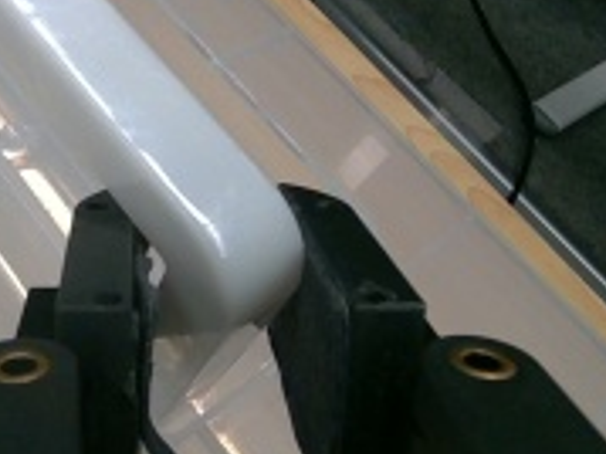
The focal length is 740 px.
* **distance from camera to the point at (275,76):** 12 inches
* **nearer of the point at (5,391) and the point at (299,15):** The point at (5,391)
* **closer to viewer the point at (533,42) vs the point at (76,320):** The point at (76,320)
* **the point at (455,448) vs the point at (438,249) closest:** The point at (455,448)
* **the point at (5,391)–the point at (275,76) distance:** 10 inches
